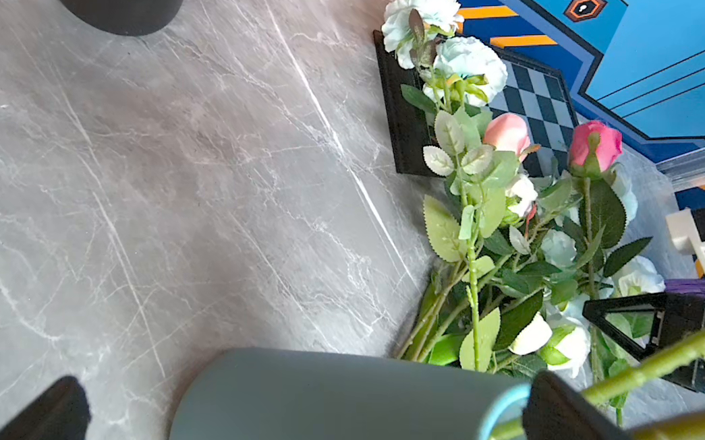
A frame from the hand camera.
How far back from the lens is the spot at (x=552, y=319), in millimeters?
Somewhere near 492 mm.
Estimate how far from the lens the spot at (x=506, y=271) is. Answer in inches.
That's 18.3 in.
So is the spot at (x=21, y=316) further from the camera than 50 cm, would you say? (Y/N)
N.
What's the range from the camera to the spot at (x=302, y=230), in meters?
I'd estimate 0.375 m.
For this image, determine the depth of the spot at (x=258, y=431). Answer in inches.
8.4 in from the camera.
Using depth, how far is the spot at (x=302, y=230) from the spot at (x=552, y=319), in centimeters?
Roughly 27.7 cm.
